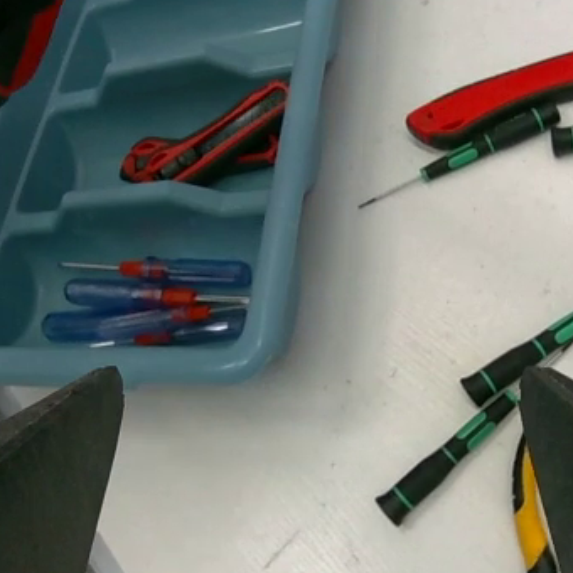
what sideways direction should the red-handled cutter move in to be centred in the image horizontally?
left

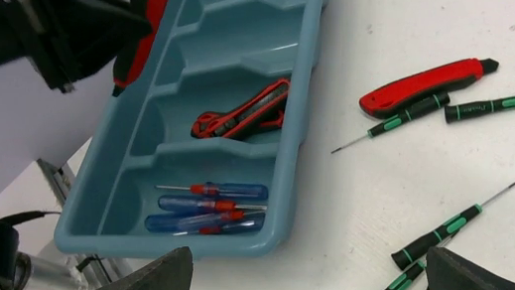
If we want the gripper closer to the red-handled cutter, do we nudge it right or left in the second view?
right

